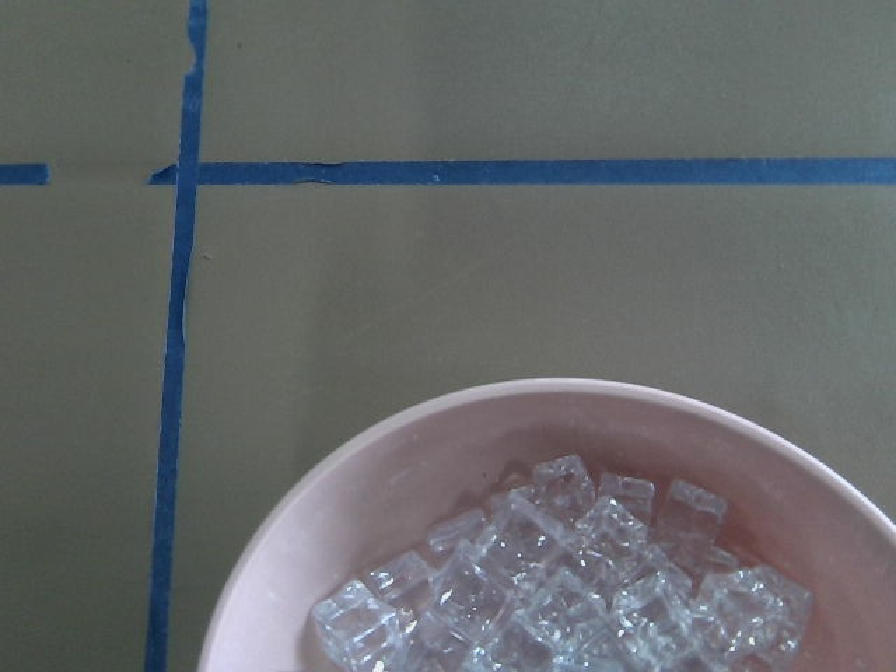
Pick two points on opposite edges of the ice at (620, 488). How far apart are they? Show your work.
Physical size ≈ 1.9 cm
Endpoints: (601, 479), (651, 504)
Size in the image = √((651 − 601)² + (504 − 479)²) = 56 px
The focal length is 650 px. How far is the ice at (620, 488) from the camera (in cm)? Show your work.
Distance from the camera = focal length × physical size / size in the image = 650 × 1.9 / 56 = 22.1 cm
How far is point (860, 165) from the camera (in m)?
0.245
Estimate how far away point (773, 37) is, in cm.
25.2
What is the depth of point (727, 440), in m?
0.170
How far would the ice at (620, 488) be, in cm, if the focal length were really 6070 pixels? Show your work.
Distance from the camera = focal length × physical size / size in the image = 6070 × 1.9 / 56 = 205.9 cm
